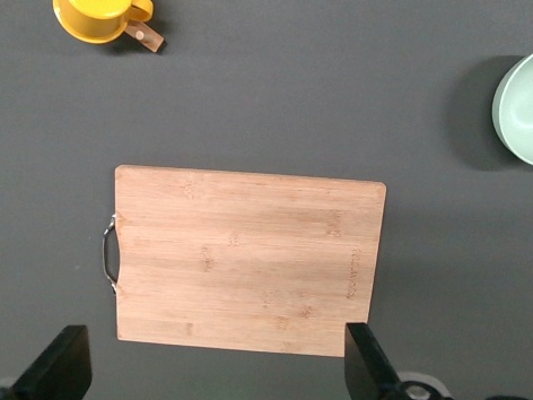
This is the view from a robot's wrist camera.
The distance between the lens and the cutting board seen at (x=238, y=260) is 56.0 centimeters.
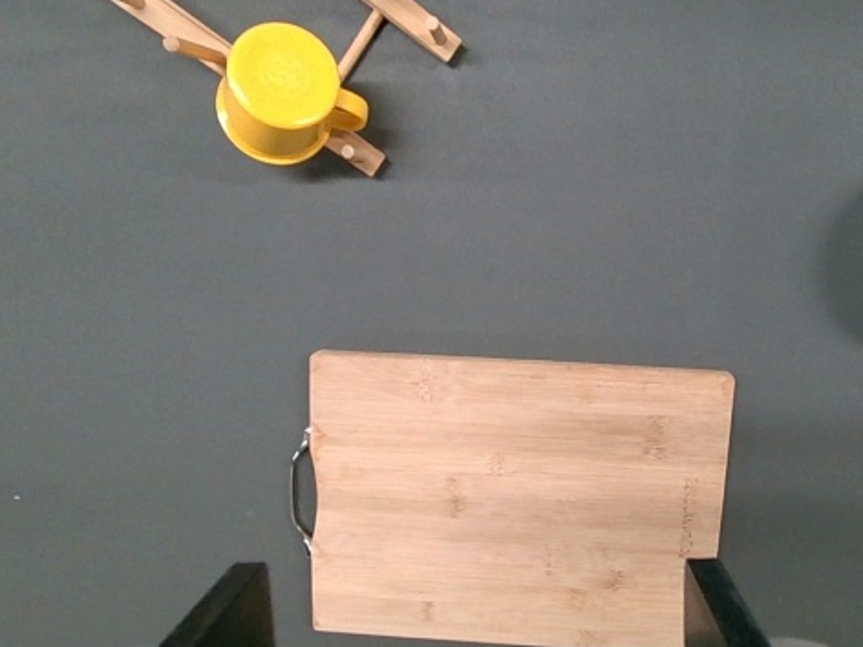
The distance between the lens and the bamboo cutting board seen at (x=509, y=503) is 57.3 centimeters.
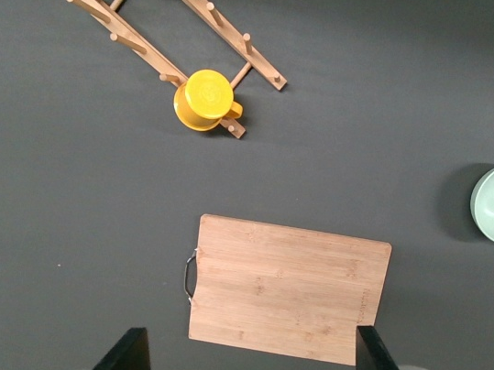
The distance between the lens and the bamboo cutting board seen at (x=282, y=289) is 63.4 centimeters.
